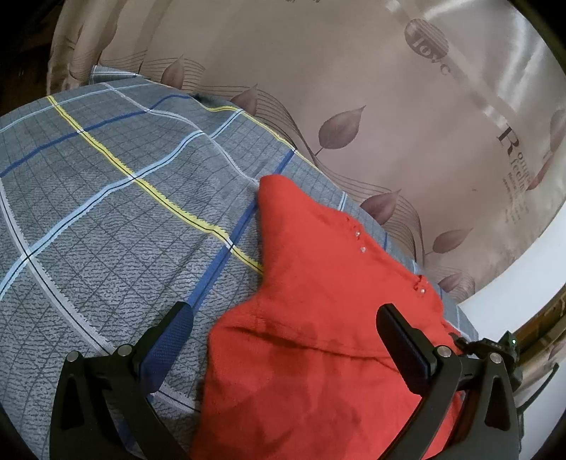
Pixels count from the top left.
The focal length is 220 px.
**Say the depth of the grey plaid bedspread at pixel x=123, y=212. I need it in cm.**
approx. 12 cm

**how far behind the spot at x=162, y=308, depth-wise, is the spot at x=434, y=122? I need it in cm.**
approx. 14 cm

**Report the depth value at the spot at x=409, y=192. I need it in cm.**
approx. 32 cm

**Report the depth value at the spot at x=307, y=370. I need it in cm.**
approx. 12 cm

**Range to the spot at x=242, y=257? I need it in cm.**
approx. 16 cm

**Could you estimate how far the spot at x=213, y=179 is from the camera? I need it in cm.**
approx. 19 cm

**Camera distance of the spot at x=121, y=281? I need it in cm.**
approx. 9 cm

